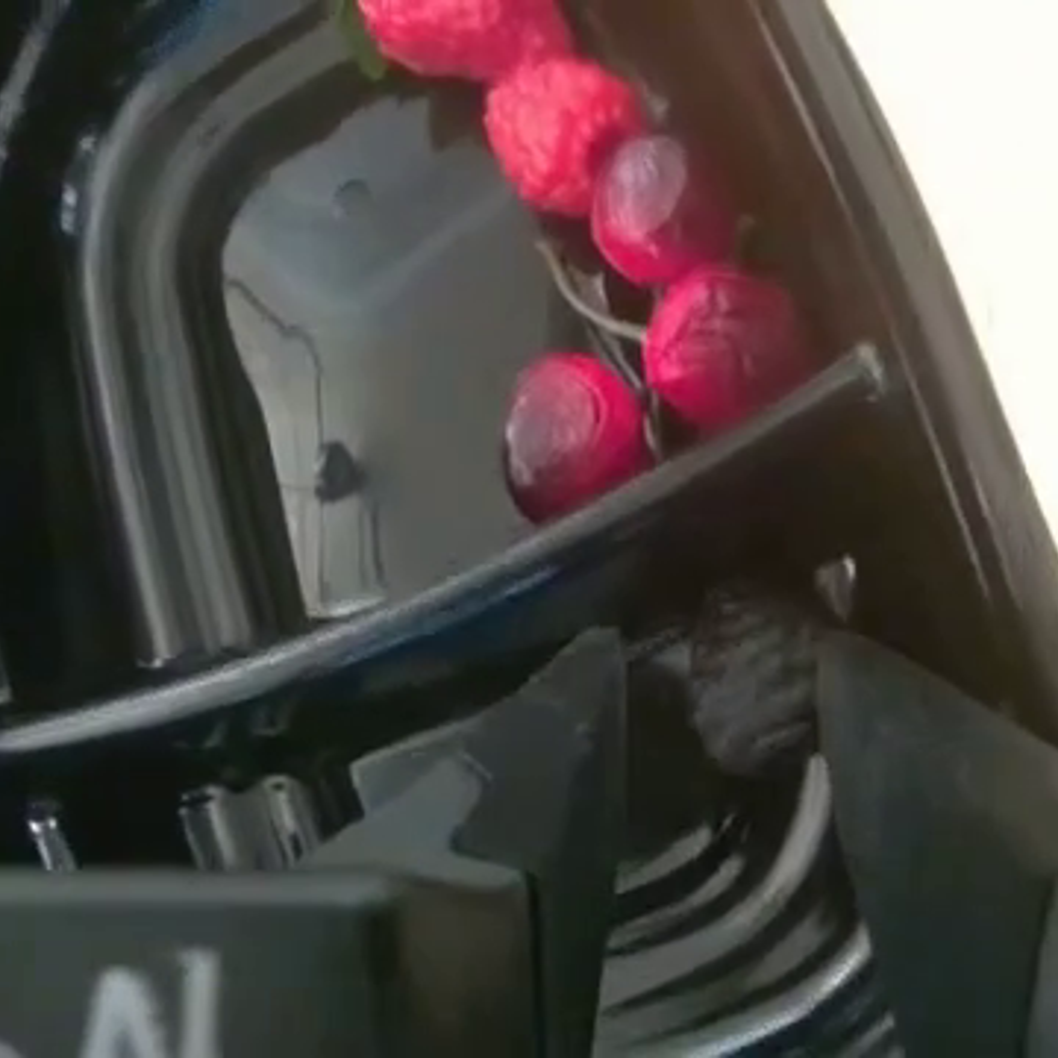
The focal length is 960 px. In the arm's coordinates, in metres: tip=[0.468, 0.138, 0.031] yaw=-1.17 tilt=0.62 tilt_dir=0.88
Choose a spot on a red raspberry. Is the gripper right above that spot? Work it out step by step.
Red raspberry: pixel (565, 116)
Where the gripper would land: (765, 694)
Gap right in the picture ≈ -0.026 m
Gap up in the picture ≈ 0.083 m
Picture right, in the arm's axes = (cos(yaw), sin(yaw)) = (cos(-1.17), sin(-1.17)) = (0.390, -0.921)
Picture up, in the arm's axes = (-sin(yaw), cos(yaw)) = (0.921, 0.390)
Move = gap right × picture right + gap up × picture up = -0.026 × (0.390, -0.921) + 0.083 × (0.921, 0.390) = (0.066, 0.056) m
Goal = tip + move = (0.468, 0.138) + (0.066, 0.056) = (0.534, 0.194) m
Length of the move = √(0.066² + 0.056²) = 0.087 m
Lined up (within 0.02 m)? 0.087 ≥ 0.02, so no
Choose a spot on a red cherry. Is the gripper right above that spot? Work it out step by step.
Red cherry: pixel (577, 451)
Where the gripper would land: (765, 694)
Gap right in the picture ≈ -0.025 m
Gap up in the picture ≈ 0.032 m
Picture right, in the arm's axes = (cos(yaw), sin(yaw)) = (cos(-1.17), sin(-1.17)) = (0.390, -0.921)
Picture up, in the arm's axes = (-sin(yaw), cos(yaw)) = (0.921, 0.390)
Move = gap right × picture right + gap up × picture up = -0.025 × (0.390, -0.921) + 0.032 × (0.921, 0.390) = (0.020, 0.036) m
Goal = tip + move = (0.468, 0.138) + (0.020, 0.036) = (0.488, 0.174) m
Length of the move = √(0.020² + 0.036²) = 0.041 m
Lined up (within 0.02 m)? 0.041 ≥ 0.02, so no
